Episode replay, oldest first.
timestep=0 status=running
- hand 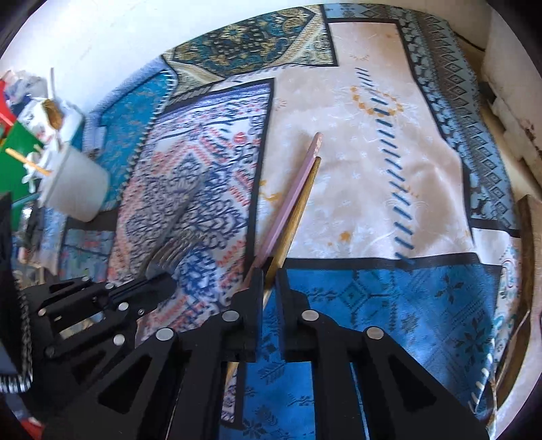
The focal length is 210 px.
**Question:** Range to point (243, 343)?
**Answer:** 2.6 in

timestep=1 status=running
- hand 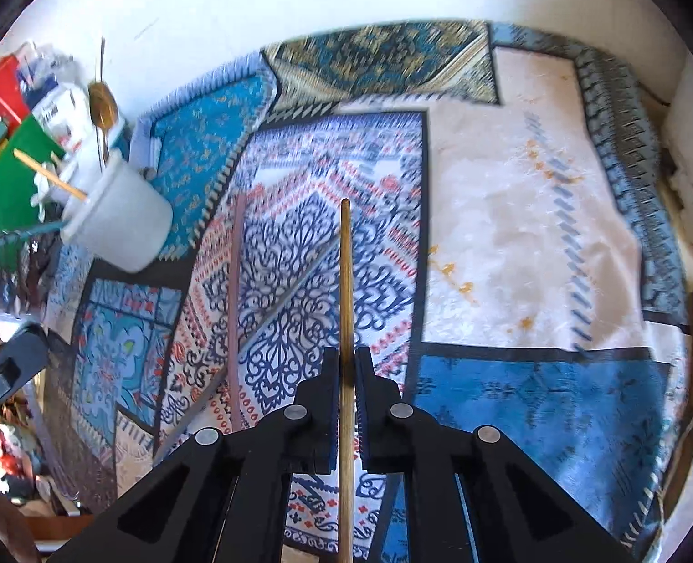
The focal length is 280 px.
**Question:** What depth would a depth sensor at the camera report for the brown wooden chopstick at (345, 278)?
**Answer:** 5.5 in

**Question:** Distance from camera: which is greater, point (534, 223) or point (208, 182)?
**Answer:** Point (208, 182)

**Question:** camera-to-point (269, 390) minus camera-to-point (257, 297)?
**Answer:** -1.0 in

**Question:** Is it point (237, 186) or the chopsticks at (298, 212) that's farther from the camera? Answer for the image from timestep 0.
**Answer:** Point (237, 186)

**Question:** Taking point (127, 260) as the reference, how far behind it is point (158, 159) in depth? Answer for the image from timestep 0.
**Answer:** 1.2 in

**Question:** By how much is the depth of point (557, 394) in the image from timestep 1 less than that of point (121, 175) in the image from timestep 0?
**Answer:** 4.6 in

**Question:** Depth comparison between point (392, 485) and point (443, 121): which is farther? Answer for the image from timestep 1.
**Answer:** Point (443, 121)

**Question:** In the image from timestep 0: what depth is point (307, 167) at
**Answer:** 5.5 in

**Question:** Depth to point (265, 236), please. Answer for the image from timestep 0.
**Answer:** 5.4 in

